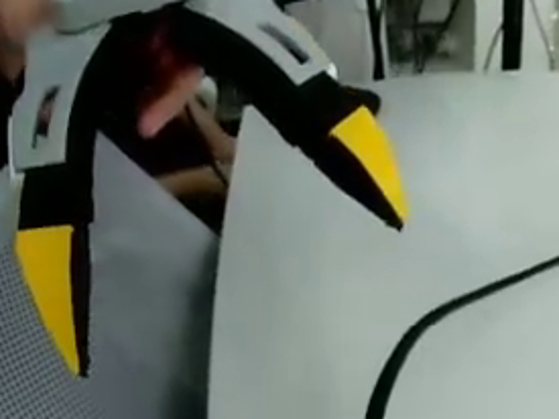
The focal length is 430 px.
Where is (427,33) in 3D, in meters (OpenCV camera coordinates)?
(0.835, -1.118, 2.381)

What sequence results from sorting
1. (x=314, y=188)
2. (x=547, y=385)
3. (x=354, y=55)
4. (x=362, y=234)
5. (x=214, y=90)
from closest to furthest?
(x=547, y=385) < (x=362, y=234) < (x=314, y=188) < (x=214, y=90) < (x=354, y=55)

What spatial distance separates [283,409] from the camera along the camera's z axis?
0.232m

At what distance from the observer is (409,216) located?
1.065 ft

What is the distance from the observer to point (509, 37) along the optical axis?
23.23 inches

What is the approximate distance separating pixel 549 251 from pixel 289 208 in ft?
0.691

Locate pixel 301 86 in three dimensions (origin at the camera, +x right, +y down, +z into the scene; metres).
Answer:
(0.007, -0.048, 0.161)

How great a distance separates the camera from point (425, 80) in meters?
0.497

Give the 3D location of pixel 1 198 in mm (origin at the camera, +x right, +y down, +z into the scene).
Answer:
(-178, -18, 234)

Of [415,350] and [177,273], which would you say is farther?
[177,273]

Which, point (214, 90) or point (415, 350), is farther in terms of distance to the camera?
point (214, 90)

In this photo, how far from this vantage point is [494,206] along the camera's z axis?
313 mm

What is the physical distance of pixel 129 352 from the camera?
10.24 inches

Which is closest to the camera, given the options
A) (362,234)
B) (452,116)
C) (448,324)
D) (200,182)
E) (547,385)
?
(547,385)

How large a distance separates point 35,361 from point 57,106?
0.497ft

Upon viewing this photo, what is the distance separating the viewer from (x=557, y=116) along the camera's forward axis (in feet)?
1.299

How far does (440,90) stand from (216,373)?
0.396 meters

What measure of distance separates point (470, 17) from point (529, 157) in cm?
176.3

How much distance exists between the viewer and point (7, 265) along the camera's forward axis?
8.77 inches

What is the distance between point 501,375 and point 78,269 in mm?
224

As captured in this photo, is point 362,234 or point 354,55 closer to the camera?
point 362,234

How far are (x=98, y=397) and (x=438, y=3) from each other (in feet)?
9.048

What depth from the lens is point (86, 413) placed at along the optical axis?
0.216 m
